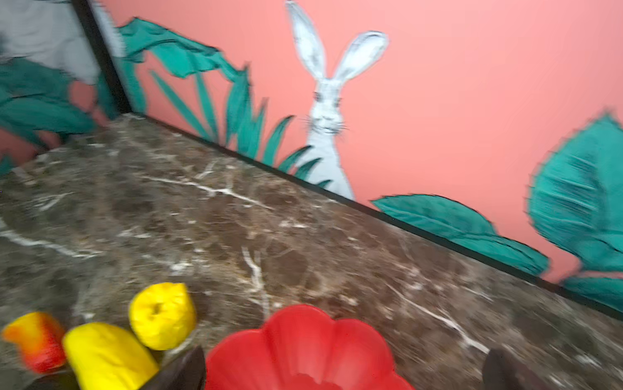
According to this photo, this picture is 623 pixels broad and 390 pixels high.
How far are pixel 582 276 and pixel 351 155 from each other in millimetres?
408

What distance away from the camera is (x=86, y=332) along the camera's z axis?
33.8 cm

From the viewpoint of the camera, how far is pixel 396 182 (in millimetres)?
468

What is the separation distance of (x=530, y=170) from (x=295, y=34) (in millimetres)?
384

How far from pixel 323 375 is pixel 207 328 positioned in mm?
162

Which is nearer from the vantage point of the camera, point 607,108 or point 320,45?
point 607,108

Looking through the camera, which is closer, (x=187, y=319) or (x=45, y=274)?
(x=187, y=319)

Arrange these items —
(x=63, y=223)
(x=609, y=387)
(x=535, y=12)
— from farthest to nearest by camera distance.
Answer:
(x=63, y=223), (x=609, y=387), (x=535, y=12)

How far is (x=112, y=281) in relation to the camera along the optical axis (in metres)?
0.425

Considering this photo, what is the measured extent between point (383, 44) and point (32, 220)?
58.8 centimetres

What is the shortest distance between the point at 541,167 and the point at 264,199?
1.471ft

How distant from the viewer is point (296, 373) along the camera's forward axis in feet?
1.131

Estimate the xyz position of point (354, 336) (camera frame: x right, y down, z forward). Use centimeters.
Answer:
(5.4, 16.1, 33.6)

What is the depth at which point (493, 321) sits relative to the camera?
39.2 centimetres

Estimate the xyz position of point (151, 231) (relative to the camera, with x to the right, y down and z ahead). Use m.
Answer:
(-0.253, 0.055, 0.484)

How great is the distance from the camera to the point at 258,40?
469mm

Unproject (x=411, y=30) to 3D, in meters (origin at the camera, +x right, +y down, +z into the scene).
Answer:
(0.128, -0.194, 0.345)

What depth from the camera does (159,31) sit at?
0.561 metres

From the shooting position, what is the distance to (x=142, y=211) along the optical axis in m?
0.513

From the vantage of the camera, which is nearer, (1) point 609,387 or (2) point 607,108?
(2) point 607,108

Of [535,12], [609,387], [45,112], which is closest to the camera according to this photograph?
[535,12]

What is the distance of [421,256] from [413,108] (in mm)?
234

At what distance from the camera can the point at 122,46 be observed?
62.5 cm
